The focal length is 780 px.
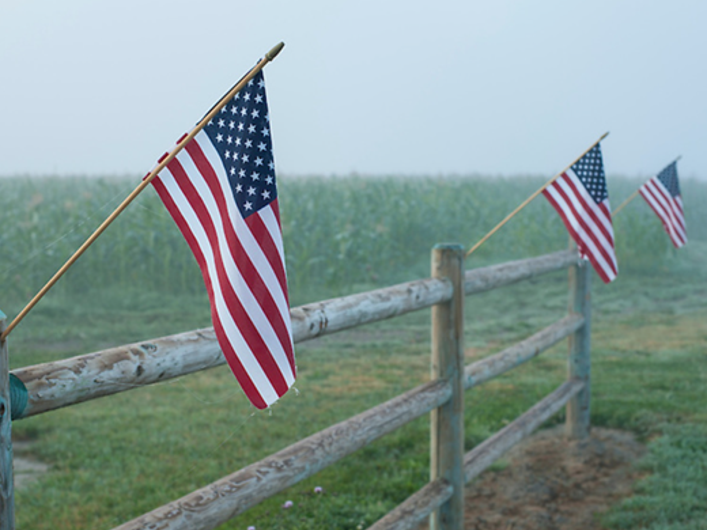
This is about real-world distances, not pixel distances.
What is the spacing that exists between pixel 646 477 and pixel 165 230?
9.59 m

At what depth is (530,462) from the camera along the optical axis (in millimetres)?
5681

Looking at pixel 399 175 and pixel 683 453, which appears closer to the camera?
pixel 683 453

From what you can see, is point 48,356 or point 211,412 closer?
point 211,412

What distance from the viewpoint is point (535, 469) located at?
5.56 metres

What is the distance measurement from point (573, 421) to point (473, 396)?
148cm

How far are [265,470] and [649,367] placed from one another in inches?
266

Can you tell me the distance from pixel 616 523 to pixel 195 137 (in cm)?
364

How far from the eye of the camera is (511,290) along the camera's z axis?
46.4 feet

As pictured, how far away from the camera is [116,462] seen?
5.65 meters

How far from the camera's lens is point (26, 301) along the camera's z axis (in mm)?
12508

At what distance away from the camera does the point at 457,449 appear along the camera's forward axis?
12.9ft

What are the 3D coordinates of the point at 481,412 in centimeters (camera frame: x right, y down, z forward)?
(111, 128, 681)

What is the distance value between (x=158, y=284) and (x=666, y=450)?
8.98 metres

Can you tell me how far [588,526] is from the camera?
4.62 metres

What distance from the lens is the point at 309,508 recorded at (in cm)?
464

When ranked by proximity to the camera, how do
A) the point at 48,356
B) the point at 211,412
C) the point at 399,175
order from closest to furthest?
the point at 211,412, the point at 48,356, the point at 399,175

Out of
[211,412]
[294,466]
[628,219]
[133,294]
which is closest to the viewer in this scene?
[294,466]

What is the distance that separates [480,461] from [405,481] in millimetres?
859

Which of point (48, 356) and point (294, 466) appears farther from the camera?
point (48, 356)

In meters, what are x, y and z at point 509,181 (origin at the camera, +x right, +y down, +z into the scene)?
(5.37, -2.89, 27.10)

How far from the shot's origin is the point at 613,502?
4952 mm

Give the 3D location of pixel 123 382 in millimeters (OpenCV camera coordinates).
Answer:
(-622, 317, 2105)
